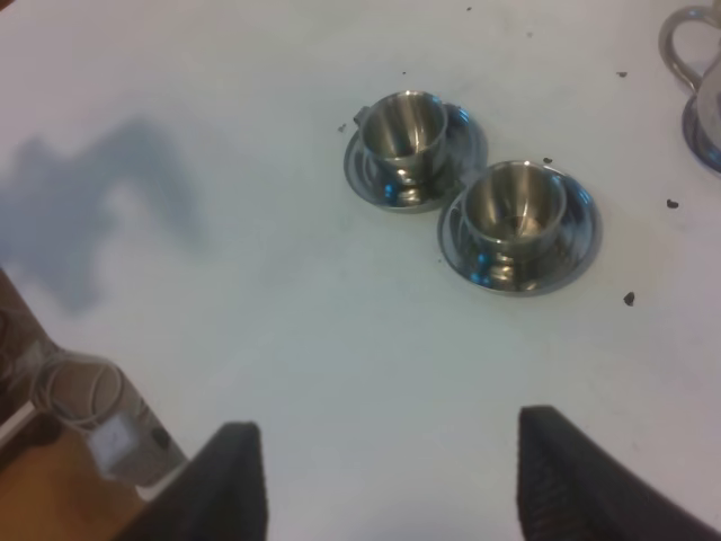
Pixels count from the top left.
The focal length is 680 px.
Can you estimate how far the spot at (x=346, y=106) is from the spot at (x=279, y=431)?
[A] 14.4 cm [B] 8.2 cm [C] 25.2 cm
=> [C]
Is the spot at (x=656, y=247) out past 73 cm from the camera?
[A] No [B] Yes
=> [A]
How far is the spot at (x=32, y=131) located from the spot at (x=58, y=115)?
[A] 2.4 cm [B] 3.8 cm
=> [A]
Tell me how far it is between the spot at (x=208, y=285) and the spot at (x=294, y=120).
[A] 14.9 cm [B] 52.7 cm [C] 28.0 cm [D] 7.9 cm
=> [A]
What's the distance to the spot at (x=294, y=120) from the camera position?
[A] 52.7 cm [B] 106.6 cm
=> [A]
Between the spot at (x=58, y=115) and the spot at (x=279, y=431), which is at greater depth?
[A] the spot at (x=279, y=431) [B] the spot at (x=58, y=115)
=> [B]
